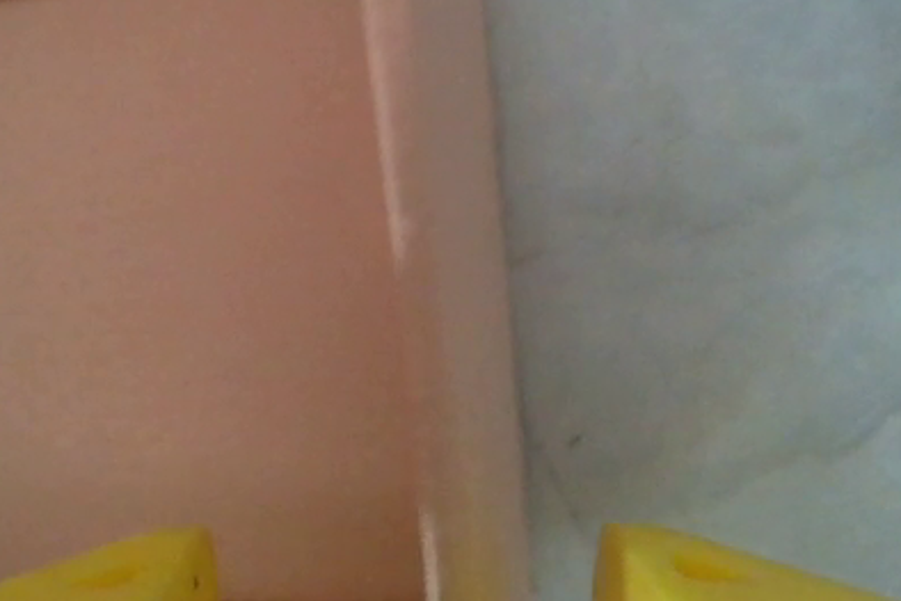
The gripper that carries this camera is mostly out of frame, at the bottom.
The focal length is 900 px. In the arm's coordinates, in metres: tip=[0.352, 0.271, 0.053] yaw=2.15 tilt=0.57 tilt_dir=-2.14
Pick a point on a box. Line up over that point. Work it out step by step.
Box: at (88, 218)
Where the gripper would land: (403, 572)
Offset right in the picture ≈ -0.063 m
Offset up in the picture ≈ 0.041 m
Picture right, in the arm's axes = (cos(yaw), sin(yaw)) = (cos(2.15), sin(2.15)) = (-0.547, 0.837)
Picture up, in the arm's axes = (-sin(yaw), cos(yaw)) = (-0.837, -0.547)
Move = offset right × picture right + offset up × picture up = -0.063 × (-0.547, 0.837) + 0.041 × (-0.837, -0.547) = (0.000, -0.075) m
Target = tip + move = (0.352, 0.271) + (0.000, -0.075) = (0.352, 0.196) m
Length of the move = √(0.000² + (-0.075)²) = 0.075 m
Lined up before the move (within 0.02 m)? 0.075 ≥ 0.02, so no
